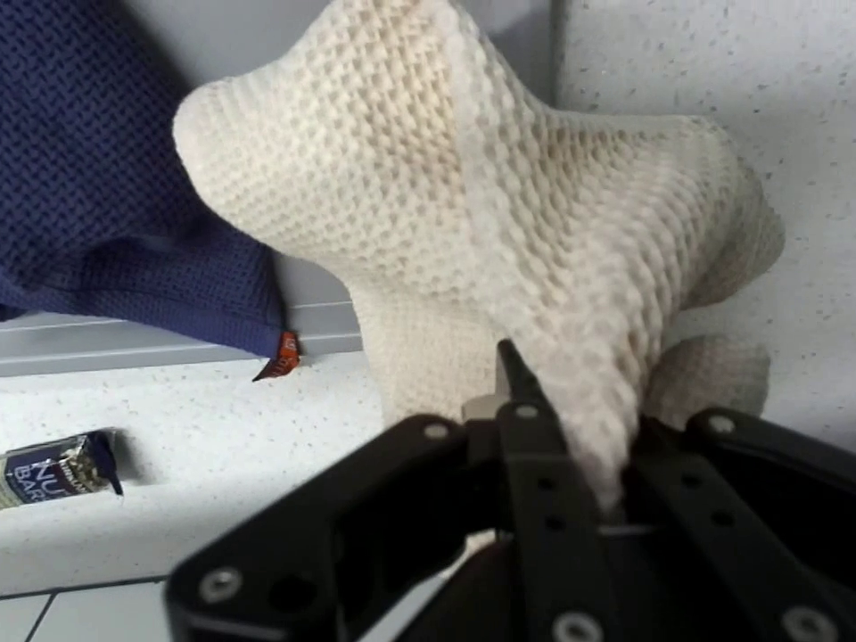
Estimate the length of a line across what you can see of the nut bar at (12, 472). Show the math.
Physical span ≈ 3.5 cm
Endpoints: (9, 450), (18, 505)
Apparent span = √((18 − 9)² + (505 − 450)²) = 56 px
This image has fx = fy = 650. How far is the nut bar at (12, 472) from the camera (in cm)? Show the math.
Depth = focal length × physical span / apparent span = 650 × 3.5 / 56 = 40.6 cm
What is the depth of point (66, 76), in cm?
23.8
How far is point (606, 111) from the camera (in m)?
0.275
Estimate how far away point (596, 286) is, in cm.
13.4
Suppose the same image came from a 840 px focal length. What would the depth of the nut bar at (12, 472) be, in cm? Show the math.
Depth = focal length × physical span / apparent span = 840 × 3.5 / 56 = 52.5 cm
